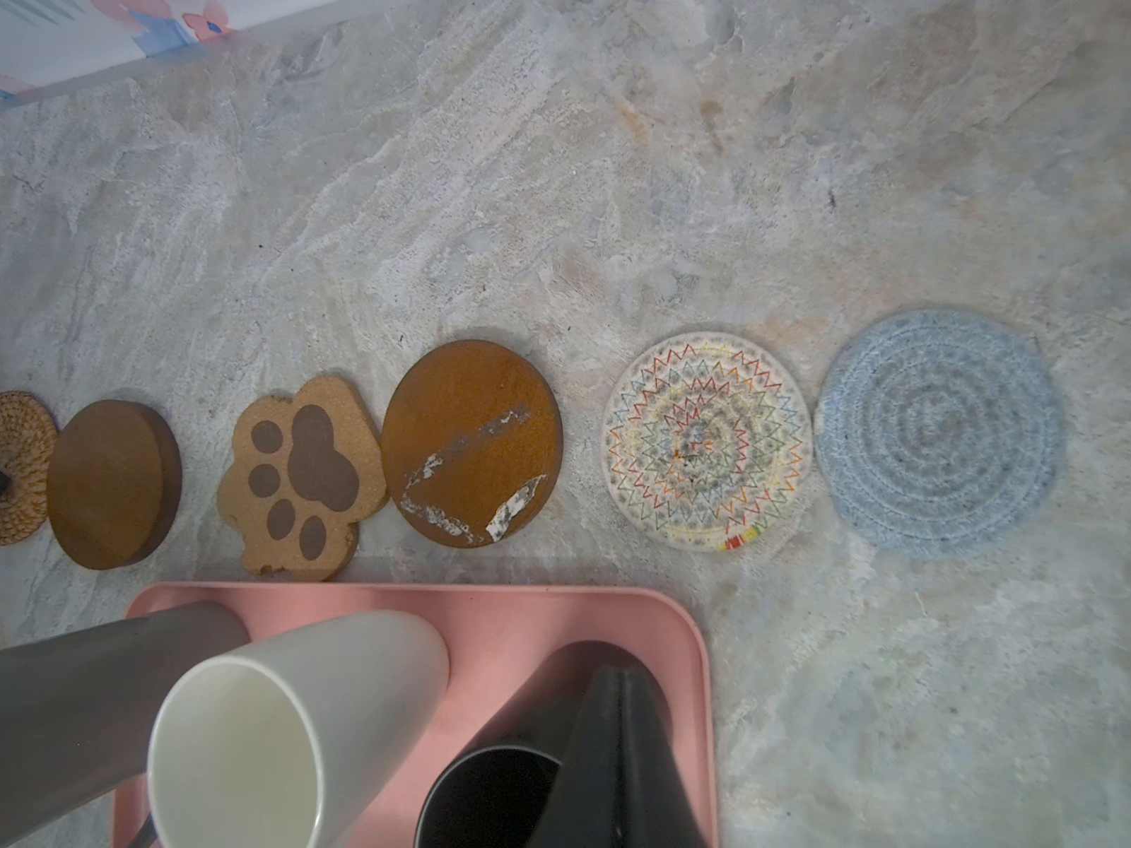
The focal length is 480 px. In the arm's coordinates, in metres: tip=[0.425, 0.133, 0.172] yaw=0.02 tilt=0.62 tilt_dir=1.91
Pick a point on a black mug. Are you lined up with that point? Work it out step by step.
Black mug: at (484, 793)
Spot straight below the gripper: (692, 567)
Error right in the picture ≈ -0.084 m
Error up in the picture ≈ -0.084 m
Picture right, in the arm's axes = (cos(yaw), sin(yaw)) = (cos(0.02), sin(0.02)) = (1.000, 0.020)
Picture up, in the arm's axes = (-sin(yaw), cos(yaw)) = (-0.020, 1.000)
Move = error right × picture right + error up × picture up = -0.084 × (1.000, 0.020) + (-0.084) × (-0.020, 1.000) = (-0.082, -0.086) m
Target = tip + move = (0.425, 0.133) + (-0.082, -0.086) = (0.343, 0.047) m
Length of the move = √((-0.082)² + (-0.086)²) = 0.119 m
Lined up (within 0.02 m)? 0.119 ≥ 0.02, so no
